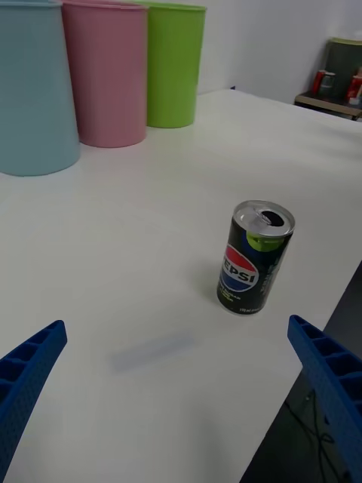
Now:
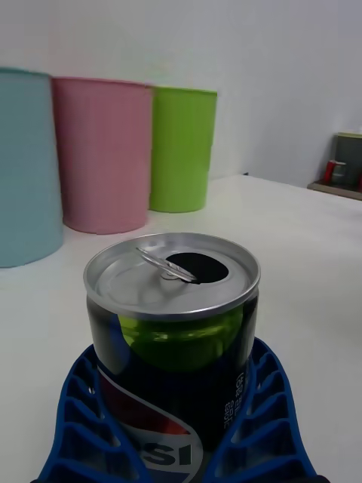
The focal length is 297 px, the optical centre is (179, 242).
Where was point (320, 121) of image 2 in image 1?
[312, 26]
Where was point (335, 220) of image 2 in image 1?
[305, 134]
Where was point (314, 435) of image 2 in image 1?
hidden
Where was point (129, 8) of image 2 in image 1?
out of view
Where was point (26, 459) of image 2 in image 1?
[99, 270]
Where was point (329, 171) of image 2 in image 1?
[317, 82]
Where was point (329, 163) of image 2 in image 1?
[318, 73]
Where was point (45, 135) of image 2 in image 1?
[64, 62]
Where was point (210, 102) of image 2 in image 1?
[198, 19]
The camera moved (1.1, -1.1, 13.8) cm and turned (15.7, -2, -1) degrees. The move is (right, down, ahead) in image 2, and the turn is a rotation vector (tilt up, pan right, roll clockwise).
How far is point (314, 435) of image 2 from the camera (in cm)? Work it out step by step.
Same point in image 1: hidden, so can't triangulate
Depth by eye ≈ 19.8 cm
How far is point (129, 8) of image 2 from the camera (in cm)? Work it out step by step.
Same point in image 1: out of view, so can't triangulate
Depth by eye ≈ 52.2 cm
